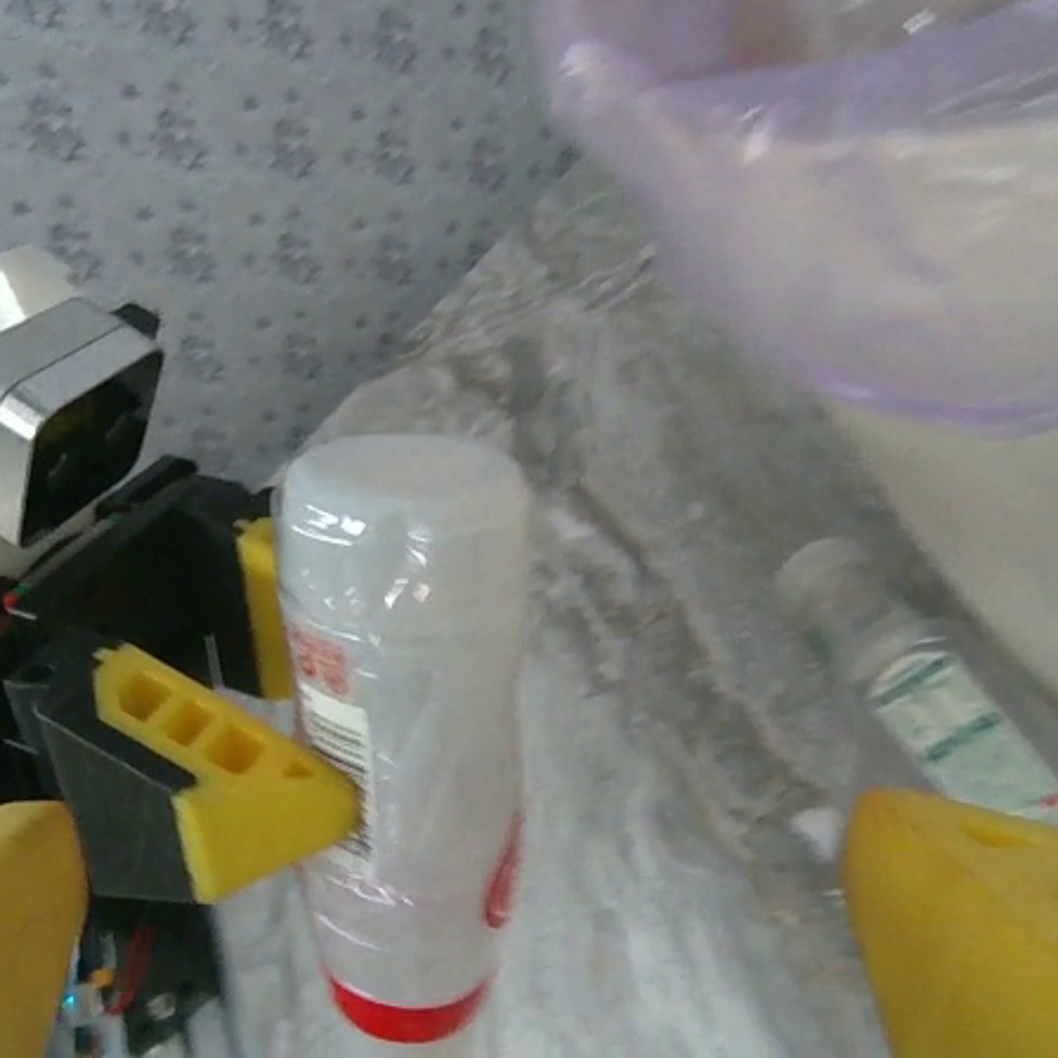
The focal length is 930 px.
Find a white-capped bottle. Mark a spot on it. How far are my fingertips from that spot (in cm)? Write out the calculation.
Where the fingertips would meet: pixel (464, 841), depth ~ 9.3 cm
White-capped bottle: pixel (400, 527), depth ~ 17.6 cm
Forward = object depth - fingertip depth = 17.6 - 9.3 = 8.3 cm
Right of the fingertips ~ -1.1 cm
Down from the fingertips ~ -2.9 cm
Total distance = sqrt(forward**2 + right**2 + down**2) = sqrt(8.3**2 + (-1.1)**2 + (-2.9)**2) = 8.9 cm
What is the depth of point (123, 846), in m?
0.199
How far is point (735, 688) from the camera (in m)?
0.427
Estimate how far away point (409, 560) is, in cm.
17.7
